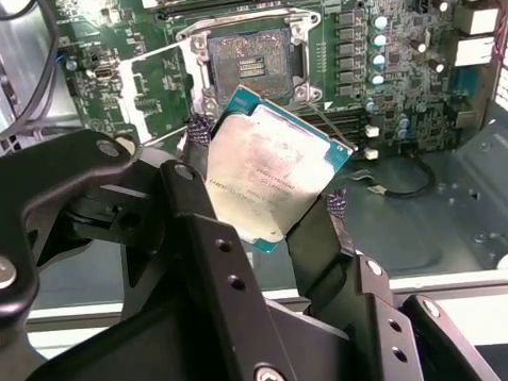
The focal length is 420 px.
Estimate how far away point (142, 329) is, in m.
0.069
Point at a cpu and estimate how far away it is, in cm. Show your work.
Pixel: (273, 172)
Endpoints: (210, 143), (312, 202)
Apparent size = √((312 − 210)² + (202 − 143)²) = 118 px
Physical size ≈ 4.1 cm
Depth = focal length × physical size / apparent size = 420 × 4.1 / 118 = 14.6 cm
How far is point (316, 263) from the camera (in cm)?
13.4
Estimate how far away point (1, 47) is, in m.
0.326
